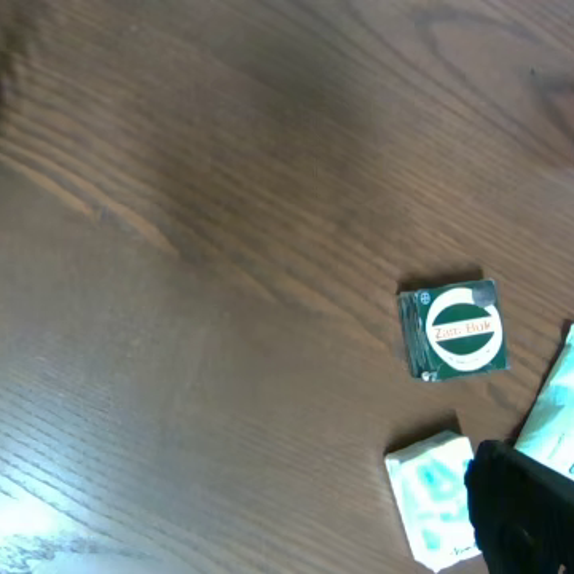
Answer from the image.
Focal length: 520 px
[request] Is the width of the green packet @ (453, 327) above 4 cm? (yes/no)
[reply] Yes.
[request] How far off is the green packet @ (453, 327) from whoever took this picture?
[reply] 34.4 cm.
